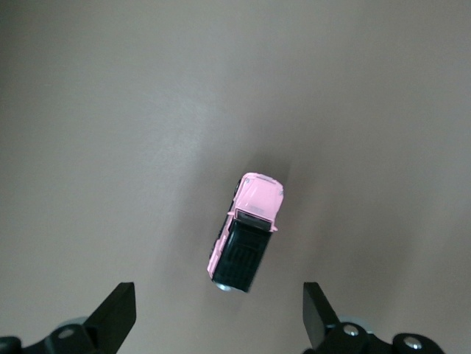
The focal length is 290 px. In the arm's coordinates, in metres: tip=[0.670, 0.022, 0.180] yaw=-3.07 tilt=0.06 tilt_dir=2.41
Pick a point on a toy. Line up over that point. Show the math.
Toy: pixel (247, 231)
Where the gripper would land: (222, 213)
Gap right in the picture ≈ 0.025 m
Gap up in the picture ≈ -0.002 m
Picture right, in the arm's axes = (cos(yaw), sin(yaw)) = (cos(-3.07), sin(-3.07)) = (-0.997, -0.072)
Picture up, in the arm's axes = (-sin(yaw), cos(yaw)) = (0.072, -0.997)
Move = gap right × picture right + gap up × picture up = 0.025 × (-0.997, -0.072) + (-0.002) × (0.072, -0.997) = (-0.025, 0.000) m
New position = tip + move = (0.670, 0.022) + (-0.025, 0.000) = (0.645, 0.022) m
Length of the move = √((-0.025)² + 0.000²) = 0.025 m
Lined up to begin with (within 0.02 m)? 0.025 ≥ 0.02, so no
